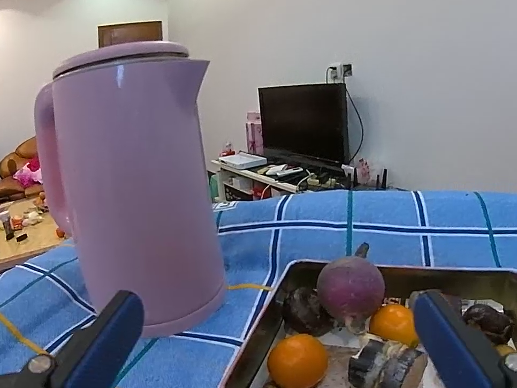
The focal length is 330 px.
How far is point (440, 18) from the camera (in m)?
1.199
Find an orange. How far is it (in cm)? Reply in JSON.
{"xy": [297, 360], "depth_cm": 18.4}
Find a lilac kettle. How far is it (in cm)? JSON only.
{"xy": [137, 186], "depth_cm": 21.9}
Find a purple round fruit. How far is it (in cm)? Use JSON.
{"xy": [350, 282], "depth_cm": 21.7}
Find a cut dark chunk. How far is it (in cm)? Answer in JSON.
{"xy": [386, 369], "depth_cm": 16.5}
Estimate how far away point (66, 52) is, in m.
3.163
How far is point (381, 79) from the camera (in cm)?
157.7
